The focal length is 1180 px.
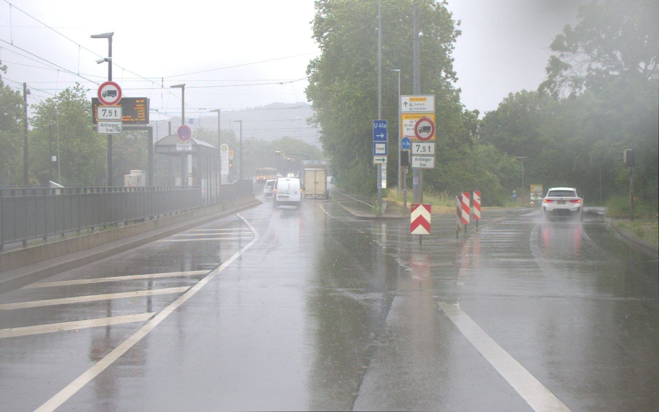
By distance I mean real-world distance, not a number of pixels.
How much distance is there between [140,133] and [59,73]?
236cm

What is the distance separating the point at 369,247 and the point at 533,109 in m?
5.27

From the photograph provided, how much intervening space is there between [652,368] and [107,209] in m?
17.5

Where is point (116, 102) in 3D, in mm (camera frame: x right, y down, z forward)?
(-5080, -2389, 28397)

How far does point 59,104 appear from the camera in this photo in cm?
2818

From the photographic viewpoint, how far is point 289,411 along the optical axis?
793cm

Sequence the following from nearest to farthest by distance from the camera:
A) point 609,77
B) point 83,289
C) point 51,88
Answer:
point 83,289 < point 51,88 < point 609,77

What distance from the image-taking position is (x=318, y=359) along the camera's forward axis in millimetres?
29144

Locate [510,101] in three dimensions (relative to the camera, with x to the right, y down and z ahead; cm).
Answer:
(450, -244, 2885)

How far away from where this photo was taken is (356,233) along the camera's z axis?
2943 centimetres

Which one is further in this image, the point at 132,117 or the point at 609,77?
the point at 609,77

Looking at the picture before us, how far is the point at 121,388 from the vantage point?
28.5m

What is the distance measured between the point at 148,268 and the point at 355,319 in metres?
5.26

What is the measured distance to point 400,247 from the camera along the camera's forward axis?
96.6ft

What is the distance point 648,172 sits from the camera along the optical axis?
204 feet

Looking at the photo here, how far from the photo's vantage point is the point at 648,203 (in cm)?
5992

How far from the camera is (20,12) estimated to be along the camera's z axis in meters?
27.6

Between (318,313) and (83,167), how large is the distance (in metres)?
6.76

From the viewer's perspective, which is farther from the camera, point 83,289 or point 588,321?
point 588,321

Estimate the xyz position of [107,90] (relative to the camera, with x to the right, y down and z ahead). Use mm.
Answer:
(-5309, -2680, 28419)

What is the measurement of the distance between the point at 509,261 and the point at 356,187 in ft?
13.8

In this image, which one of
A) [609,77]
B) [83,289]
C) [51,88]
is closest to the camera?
[83,289]
